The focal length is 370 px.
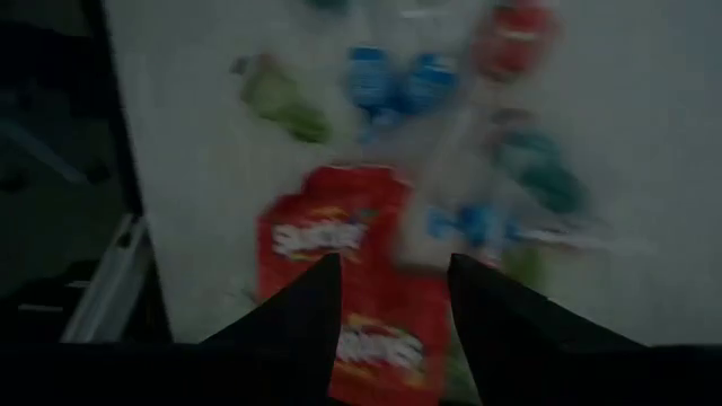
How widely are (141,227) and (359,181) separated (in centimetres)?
14.2

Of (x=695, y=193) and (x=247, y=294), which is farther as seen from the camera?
(x=247, y=294)

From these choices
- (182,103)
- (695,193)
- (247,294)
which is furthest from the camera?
(247,294)

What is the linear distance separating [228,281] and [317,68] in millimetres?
129

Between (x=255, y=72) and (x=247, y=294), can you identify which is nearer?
(x=255, y=72)

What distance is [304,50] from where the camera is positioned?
16.4 cm

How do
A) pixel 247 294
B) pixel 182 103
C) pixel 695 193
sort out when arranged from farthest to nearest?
pixel 247 294
pixel 182 103
pixel 695 193

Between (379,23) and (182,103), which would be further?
(182,103)

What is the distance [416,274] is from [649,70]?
126 millimetres

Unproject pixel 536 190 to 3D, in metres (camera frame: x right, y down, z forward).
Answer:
(0.074, -0.006, 0.155)

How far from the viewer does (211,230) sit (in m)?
0.20

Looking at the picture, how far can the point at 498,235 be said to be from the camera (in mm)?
156

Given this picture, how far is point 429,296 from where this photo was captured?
17.0 cm

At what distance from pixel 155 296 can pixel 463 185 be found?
197 millimetres

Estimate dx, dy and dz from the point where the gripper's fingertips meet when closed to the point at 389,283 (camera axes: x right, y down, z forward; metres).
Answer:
(0.002, 0.019, 0.063)

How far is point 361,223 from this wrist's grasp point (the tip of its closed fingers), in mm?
55

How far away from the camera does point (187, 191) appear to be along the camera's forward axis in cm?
20.1

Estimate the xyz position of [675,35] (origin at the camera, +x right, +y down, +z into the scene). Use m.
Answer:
(0.118, -0.064, 0.138)

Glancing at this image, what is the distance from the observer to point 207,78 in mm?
182

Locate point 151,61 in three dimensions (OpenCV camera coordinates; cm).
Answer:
(-10.8, -7.4, 18.6)

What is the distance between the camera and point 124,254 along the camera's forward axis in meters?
0.22

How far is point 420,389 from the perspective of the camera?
171 millimetres

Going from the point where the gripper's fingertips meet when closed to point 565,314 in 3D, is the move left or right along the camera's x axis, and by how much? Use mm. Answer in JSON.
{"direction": "right", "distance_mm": 27}

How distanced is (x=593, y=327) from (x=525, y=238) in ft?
0.33

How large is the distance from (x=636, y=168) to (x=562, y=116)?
0.04 meters

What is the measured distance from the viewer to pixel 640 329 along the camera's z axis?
169mm

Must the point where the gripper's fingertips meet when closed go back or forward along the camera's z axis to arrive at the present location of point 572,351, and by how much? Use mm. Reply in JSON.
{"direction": "back", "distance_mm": 55}
